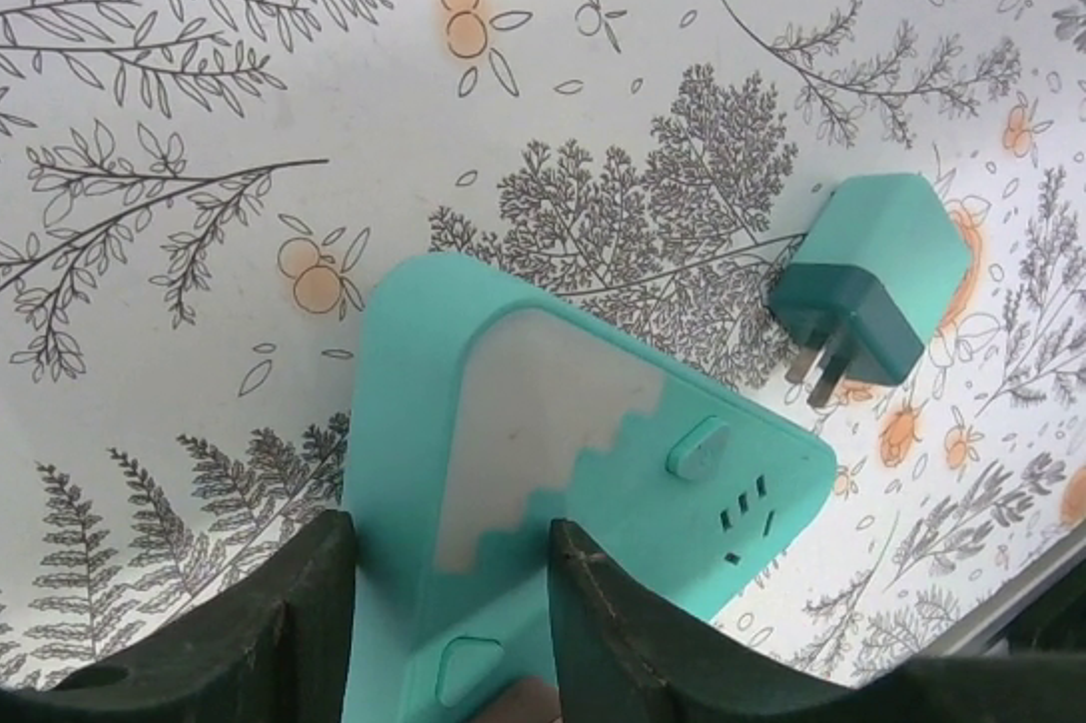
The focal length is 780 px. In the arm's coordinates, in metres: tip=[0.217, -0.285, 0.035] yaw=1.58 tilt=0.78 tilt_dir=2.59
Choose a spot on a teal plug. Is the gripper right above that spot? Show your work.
Teal plug: pixel (861, 296)
Where the gripper would land: (446, 531)
Error right in the picture ≈ 0.123 m
Error up in the picture ≈ 0.040 m
Picture right, in the arm's axes = (cos(yaw), sin(yaw)) = (cos(1.58), sin(1.58)) = (-0.009, 1.000)
Picture up, in the arm's axes = (-sin(yaw), cos(yaw)) = (-1.000, -0.009)
Move = error right × picture right + error up × picture up = 0.123 × (-0.009, 1.000) + 0.040 × (-1.000, -0.009) = (-0.041, 0.123) m
New position = tip + move = (0.217, -0.285) + (-0.041, 0.123) = (0.176, -0.162) m
Length of the move = √((-0.041)² + 0.123²) = 0.130 m
Lined up (within 0.02 m)? 0.130 ≥ 0.02, so no
